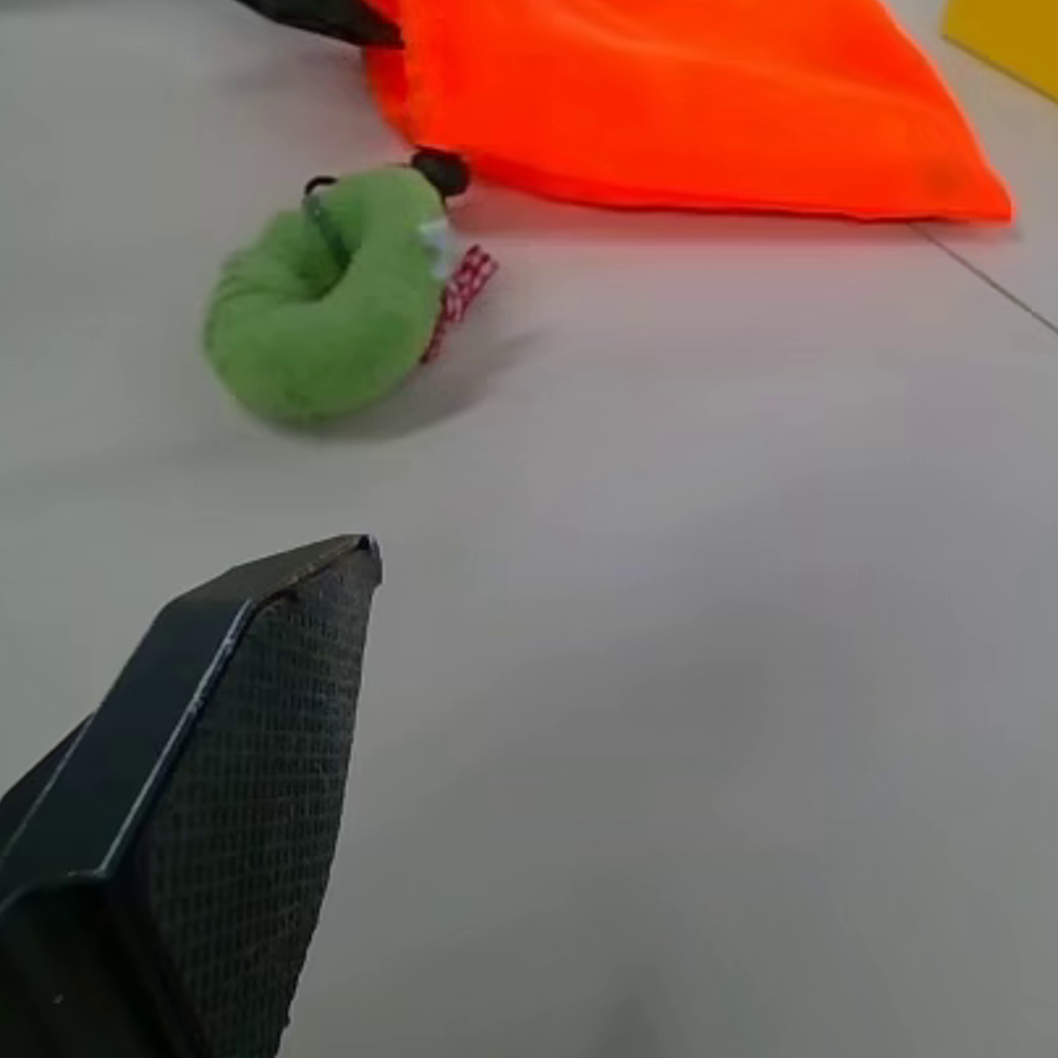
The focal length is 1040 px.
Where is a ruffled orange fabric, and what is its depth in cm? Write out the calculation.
Pixel: (745, 87)
Edge pixels: (366, 67), (945, 86)
Size in the image = sqrt((945 - 366)^2 + (86 - 67)^2) = 579 px
Actual size ≈ 19.5 cm
Depth = focal length * actual size / size in the image = 1040 * 19.5 / 579 = 35.0 cm
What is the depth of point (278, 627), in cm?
7.5
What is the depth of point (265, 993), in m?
0.070
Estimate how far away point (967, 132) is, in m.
0.344
